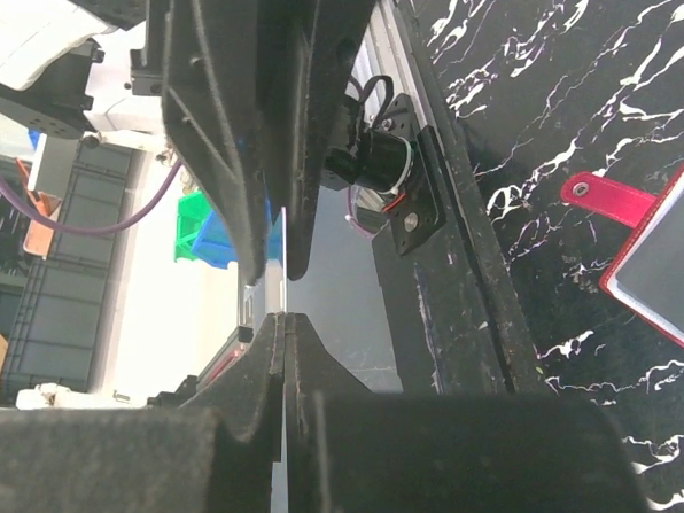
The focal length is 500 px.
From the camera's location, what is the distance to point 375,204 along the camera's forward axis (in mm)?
600

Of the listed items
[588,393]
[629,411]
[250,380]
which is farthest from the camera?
[588,393]

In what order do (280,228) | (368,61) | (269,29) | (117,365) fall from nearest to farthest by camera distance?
(269,29) → (280,228) → (368,61) → (117,365)

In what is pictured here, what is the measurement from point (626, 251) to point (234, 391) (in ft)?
0.99

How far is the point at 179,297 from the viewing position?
7.528 ft

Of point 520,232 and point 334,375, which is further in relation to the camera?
point 520,232

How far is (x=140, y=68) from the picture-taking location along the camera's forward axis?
0.19 m

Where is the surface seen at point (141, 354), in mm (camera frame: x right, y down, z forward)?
(-901, 439, 2157)

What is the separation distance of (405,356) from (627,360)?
21.3 cm

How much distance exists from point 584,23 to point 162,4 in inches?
13.53

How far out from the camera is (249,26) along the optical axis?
0.14 m

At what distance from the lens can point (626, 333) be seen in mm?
313

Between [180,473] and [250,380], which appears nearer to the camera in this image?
[180,473]

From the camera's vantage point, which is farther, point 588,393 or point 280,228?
point 588,393

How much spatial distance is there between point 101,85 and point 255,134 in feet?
1.15

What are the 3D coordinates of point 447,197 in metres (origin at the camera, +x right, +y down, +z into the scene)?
(0.100, -0.057, 0.493)

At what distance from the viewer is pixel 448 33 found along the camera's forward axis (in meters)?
0.55

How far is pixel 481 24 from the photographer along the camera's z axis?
1.640ft

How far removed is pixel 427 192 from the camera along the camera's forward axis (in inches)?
20.09

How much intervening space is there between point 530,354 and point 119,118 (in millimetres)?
397

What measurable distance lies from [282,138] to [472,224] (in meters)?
0.32

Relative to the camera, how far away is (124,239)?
239.3 cm

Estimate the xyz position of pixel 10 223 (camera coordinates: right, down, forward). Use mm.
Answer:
(-1785, -180, 2508)
